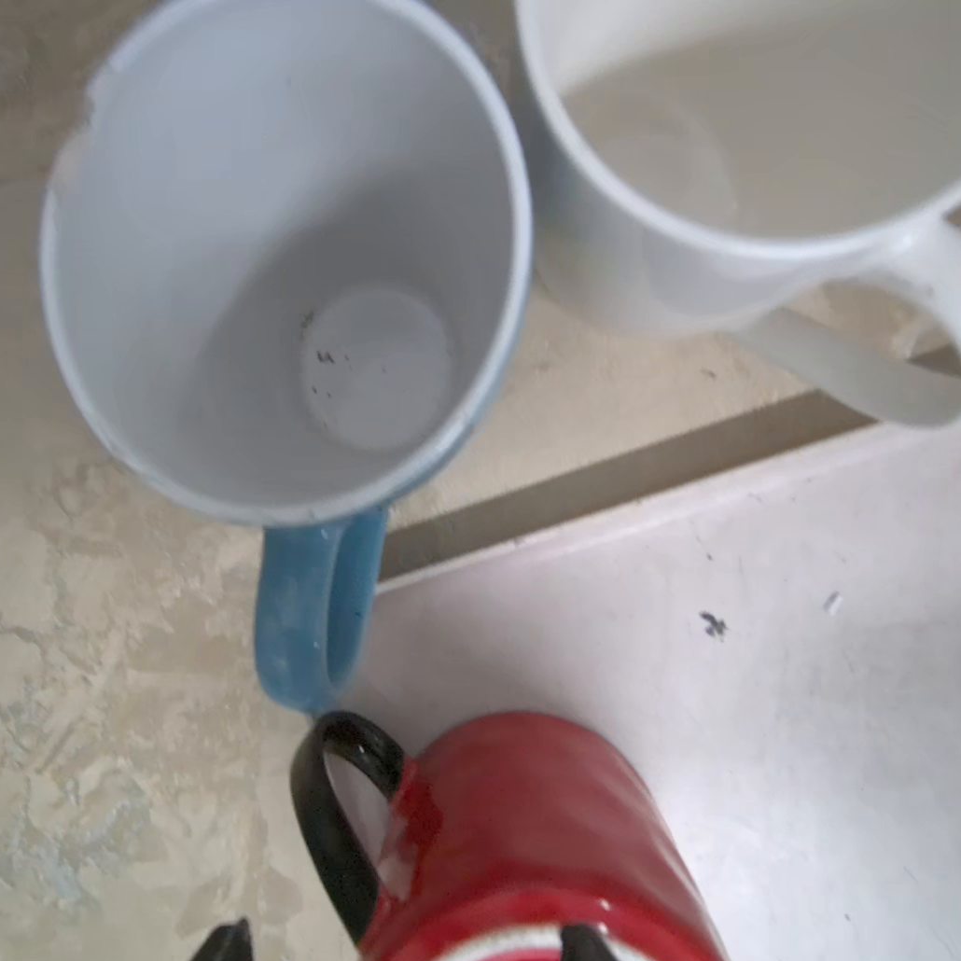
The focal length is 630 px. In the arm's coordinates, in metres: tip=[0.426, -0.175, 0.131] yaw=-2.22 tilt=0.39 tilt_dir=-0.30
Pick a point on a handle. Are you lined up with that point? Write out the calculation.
Handle: at (343, 736)
Where the gripper would land: (456, 677)
Offset right in the picture ≈ -0.034 m
Offset up in the picture ≈ -0.016 m
Picture right, in the arm's axes = (cos(yaw), sin(yaw)) = (cos(-2.22), sin(-2.22)) = (-0.605, -0.797)
Picture up, in the arm's axes = (-sin(yaw), cos(yaw)) = (0.797, -0.605)
Move = offset right · picture right + offset up · picture up = -0.034 · (-0.605, -0.797) + (-0.016) · (0.797, -0.605) = (0.008, 0.037) m
New position = tip + move = (0.426, -0.175) + (0.008, 0.037) = (0.434, -0.138) m
Length of the move = √(0.008² + 0.037²) = 0.038 m
Lined up (within 0.02 m)? 0.038 ≥ 0.02, so no
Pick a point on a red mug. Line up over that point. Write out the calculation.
Red mug: at (530, 845)
Where the gripper would land: (456, 677)
Offset right in the picture ≈ 0.019 m
Offset up in the picture ≈ -0.014 m
Picture right, in the arm's axes = (cos(yaw), sin(yaw)) = (cos(-2.22), sin(-2.22)) = (-0.605, -0.797)
Picture up, in the arm's axes = (-sin(yaw), cos(yaw)) = (0.797, -0.605)
Move = offset right · picture right + offset up · picture up = 0.019 · (-0.605, -0.797) + (-0.014) · (0.797, -0.605) = (-0.023, -0.007) m
New position = tip + move = (0.426, -0.175) + (-0.023, -0.007) = (0.403, -0.182) m
Length of the move = √((-0.023)² + (-0.007)²) = 0.024 m
Lined up before moving (within 0.02 m)? 0.024 ≥ 0.02, so no
